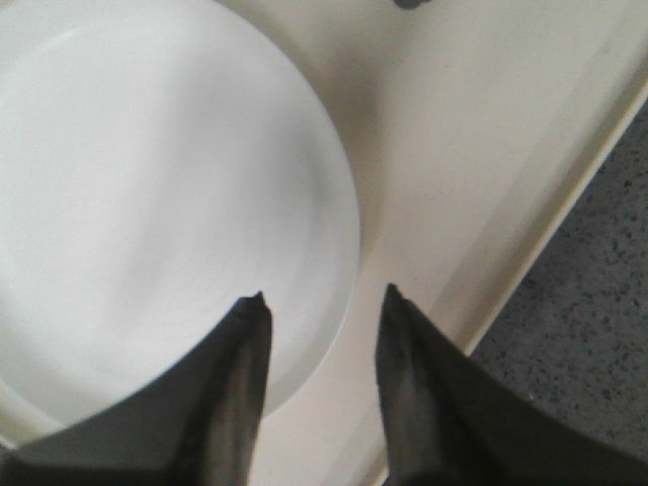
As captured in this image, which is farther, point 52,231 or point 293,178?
point 52,231

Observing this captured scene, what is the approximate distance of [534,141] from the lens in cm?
17.6

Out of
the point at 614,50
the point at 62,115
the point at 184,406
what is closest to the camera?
the point at 184,406

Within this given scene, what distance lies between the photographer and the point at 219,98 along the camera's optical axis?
19.0 centimetres

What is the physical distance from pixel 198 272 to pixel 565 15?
0.16 m

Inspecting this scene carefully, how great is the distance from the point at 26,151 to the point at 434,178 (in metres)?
0.17

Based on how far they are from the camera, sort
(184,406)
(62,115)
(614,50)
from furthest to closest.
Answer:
(62,115), (614,50), (184,406)

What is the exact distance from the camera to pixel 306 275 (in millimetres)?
193

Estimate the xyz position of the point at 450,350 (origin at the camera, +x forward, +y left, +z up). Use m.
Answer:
(0.094, -0.024, -0.025)

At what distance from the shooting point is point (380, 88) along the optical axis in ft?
0.60

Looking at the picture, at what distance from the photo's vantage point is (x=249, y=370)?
0.10 metres

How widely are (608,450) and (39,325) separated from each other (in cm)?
22.8

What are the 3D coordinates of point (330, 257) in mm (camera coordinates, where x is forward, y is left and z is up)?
(187, -2, -14)

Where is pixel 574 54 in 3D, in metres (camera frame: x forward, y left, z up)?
(0.170, -0.085, 0.056)

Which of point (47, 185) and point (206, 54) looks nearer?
point (206, 54)

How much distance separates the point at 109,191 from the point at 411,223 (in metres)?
0.12

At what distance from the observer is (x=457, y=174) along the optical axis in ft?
0.60

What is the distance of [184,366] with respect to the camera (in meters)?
0.09

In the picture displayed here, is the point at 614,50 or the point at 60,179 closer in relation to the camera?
the point at 614,50

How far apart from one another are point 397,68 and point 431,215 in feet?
0.18

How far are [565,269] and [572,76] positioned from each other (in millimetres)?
68

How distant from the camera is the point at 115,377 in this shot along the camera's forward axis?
220 millimetres

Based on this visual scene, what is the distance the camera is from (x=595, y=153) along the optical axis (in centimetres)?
17.0
